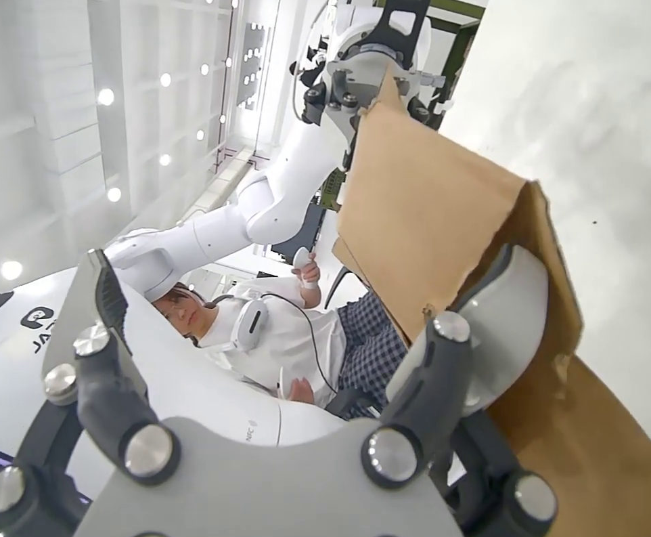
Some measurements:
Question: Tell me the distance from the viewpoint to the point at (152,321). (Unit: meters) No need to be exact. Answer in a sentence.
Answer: The camera is separated from the point at (152,321) by 0.45 m.

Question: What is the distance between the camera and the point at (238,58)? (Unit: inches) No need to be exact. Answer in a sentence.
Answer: Measured from the camera, the point at (238,58) is 239 in away.

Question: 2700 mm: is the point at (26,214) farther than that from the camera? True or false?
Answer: true

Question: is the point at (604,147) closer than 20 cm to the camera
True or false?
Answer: false

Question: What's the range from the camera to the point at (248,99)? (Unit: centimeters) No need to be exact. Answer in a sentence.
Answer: Seen from the camera, the point at (248,99) lies at a depth of 637 cm.

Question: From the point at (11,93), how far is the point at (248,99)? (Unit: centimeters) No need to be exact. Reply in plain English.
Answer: Straight-line distance, the point at (11,93) to the point at (248,99): 425 cm.

